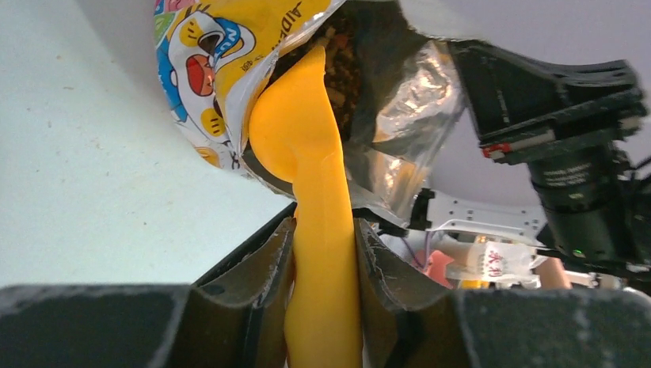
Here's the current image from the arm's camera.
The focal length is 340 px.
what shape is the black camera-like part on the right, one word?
cylindrical
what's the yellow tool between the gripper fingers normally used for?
It's used to scoop up and transfer loose contents.
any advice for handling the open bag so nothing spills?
keep the opening upright
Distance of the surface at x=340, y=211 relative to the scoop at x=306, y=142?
1.8 in
